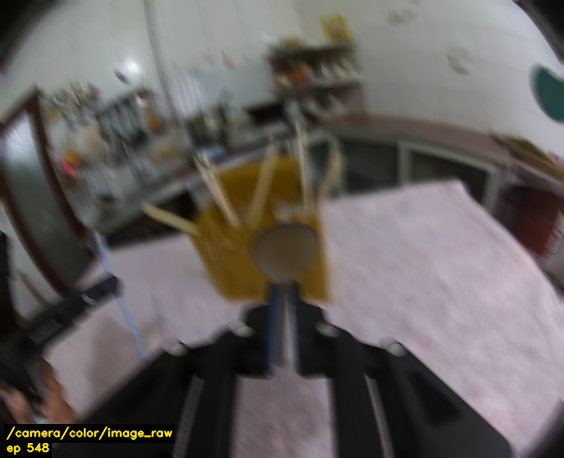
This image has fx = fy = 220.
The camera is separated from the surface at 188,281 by 347 mm.
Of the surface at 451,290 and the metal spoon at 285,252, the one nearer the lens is the metal spoon at 285,252.
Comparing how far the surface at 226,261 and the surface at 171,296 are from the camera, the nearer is the surface at 226,261.
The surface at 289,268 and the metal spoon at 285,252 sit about 9 mm from each other.
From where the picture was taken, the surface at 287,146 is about 1150 mm away.
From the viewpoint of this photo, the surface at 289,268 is 117 mm away.
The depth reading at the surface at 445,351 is 158 mm.
